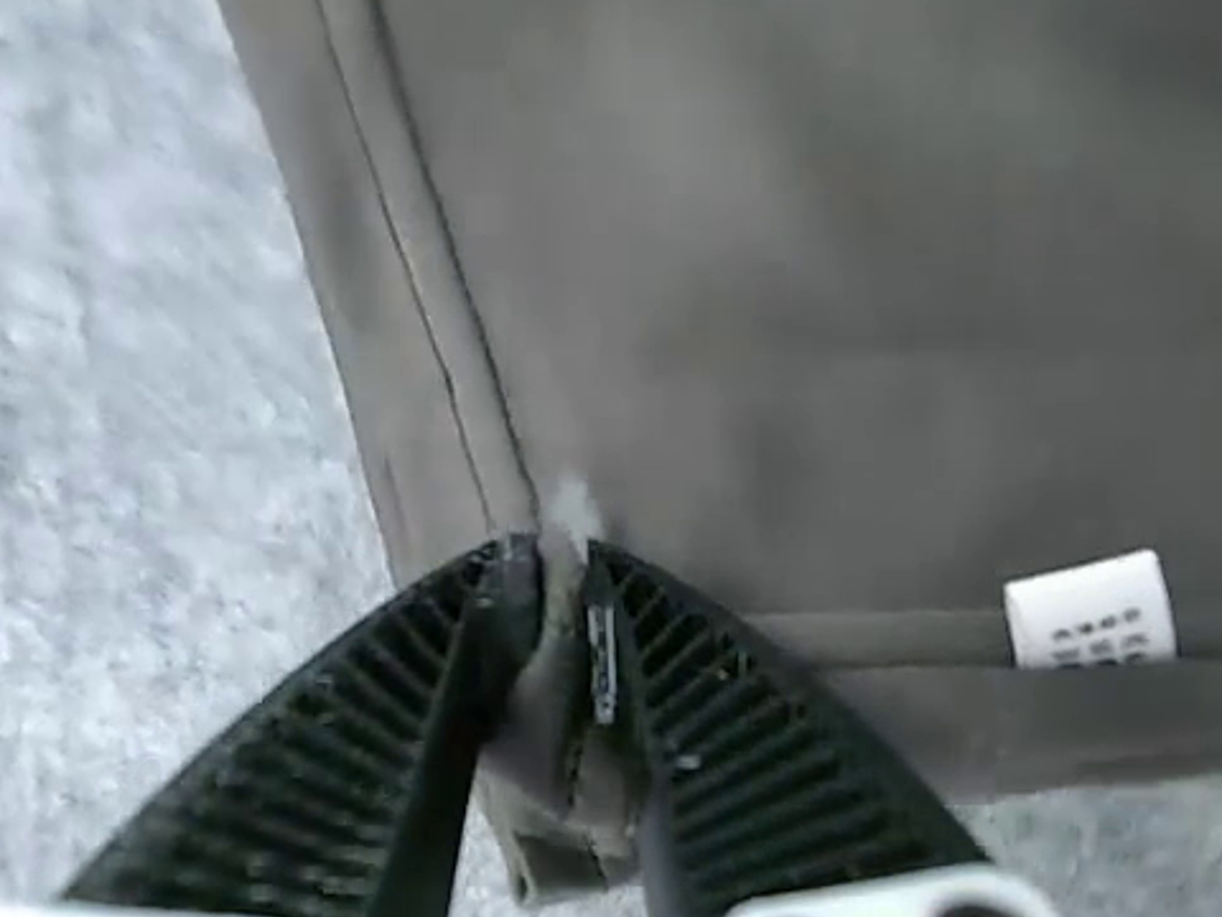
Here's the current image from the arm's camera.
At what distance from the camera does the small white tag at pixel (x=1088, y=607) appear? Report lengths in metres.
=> 0.15m.
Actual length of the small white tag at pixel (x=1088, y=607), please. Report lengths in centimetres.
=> I'd guess 2cm.
